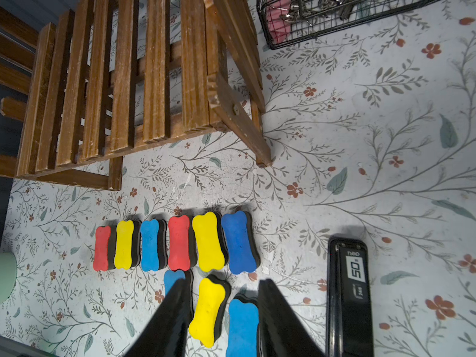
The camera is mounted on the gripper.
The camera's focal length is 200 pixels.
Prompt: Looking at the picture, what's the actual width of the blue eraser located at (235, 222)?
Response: 35 millimetres, roughly.

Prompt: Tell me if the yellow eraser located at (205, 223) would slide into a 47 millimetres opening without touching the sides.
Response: yes

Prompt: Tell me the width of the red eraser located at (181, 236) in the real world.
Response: Around 39 millimetres, I'd say.

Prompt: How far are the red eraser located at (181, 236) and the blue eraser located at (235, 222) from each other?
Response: ~85 millimetres

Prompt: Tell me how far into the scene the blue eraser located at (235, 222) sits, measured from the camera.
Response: The blue eraser located at (235, 222) sits about 262 millimetres away.

